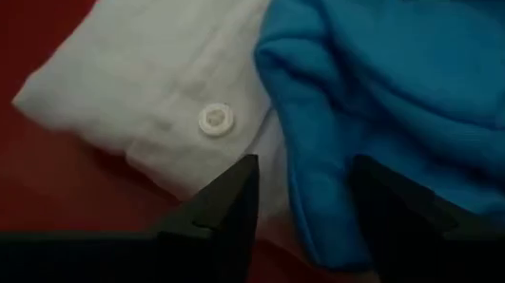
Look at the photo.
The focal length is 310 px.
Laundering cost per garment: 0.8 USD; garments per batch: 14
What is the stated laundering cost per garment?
The stated laundering cost is 0.8 USD per garment.
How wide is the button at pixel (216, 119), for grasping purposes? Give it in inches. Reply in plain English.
It's about 0.5 in across.
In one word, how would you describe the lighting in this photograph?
Dim
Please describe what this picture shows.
The picture shows a white cloth item with a round button beside a rumpled piece of blue fabric on a red surface, with dark gripper fingers in the foreground.
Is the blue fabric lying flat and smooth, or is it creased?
The blue fabric is creased, with several visible folds.
